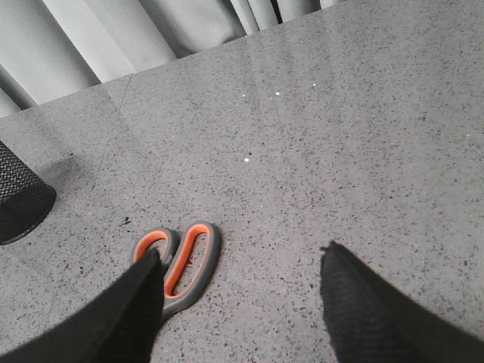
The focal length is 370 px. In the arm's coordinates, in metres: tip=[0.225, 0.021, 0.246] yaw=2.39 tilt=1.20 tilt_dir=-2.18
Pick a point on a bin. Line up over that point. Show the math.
Bin: pixel (19, 201)
Where the gripper would land: below the image
Offset right in the image ≈ -0.287 m
Offset up in the image ≈ 0.209 m
Image right, in the arm's axes = (cos(yaw), sin(yaw)) = (cos(2.39), sin(2.39)) = (-0.731, 0.683)
Image up, in the arm's axes = (-sin(yaw), cos(yaw)) = (-0.683, -0.731)
Move = offset right · image right + offset up · image up = -0.287 · (-0.731, 0.683) + 0.209 · (-0.683, -0.731) = (0.067, -0.349) m
New position = tip + move = (0.225, 0.021) + (0.067, -0.349) = (0.292, -0.328) m
Length of the move = √(0.067² + (-0.349)²) = 0.355 m
Lined up already (within 0.02 m)? 0.355 ≥ 0.02, so no
